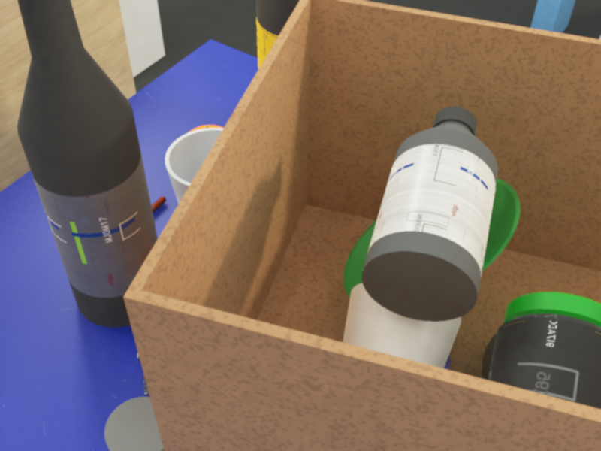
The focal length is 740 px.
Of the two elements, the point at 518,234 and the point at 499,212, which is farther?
the point at 518,234

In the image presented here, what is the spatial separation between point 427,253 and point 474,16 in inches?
76.60

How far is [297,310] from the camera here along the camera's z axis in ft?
2.012

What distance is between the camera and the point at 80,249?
533 millimetres

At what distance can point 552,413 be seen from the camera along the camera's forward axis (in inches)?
12.28

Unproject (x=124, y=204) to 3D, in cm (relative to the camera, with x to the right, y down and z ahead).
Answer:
(-12.4, -1.5, 51.5)

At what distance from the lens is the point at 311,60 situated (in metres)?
0.580

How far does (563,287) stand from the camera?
24.92 inches

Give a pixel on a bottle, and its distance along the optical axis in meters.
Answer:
(433, 222), 0.420 meters

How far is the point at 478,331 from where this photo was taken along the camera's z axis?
600 millimetres

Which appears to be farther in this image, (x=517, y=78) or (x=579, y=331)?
(x=517, y=78)

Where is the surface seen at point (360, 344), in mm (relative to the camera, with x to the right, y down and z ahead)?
(38, 76, 471)

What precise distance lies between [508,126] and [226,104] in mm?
345

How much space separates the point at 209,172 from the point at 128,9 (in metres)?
1.553

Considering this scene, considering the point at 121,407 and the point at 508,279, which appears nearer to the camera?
the point at 121,407

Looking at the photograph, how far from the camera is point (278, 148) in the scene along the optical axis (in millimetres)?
547

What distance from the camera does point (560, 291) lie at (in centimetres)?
63.0

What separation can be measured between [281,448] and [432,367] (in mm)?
128
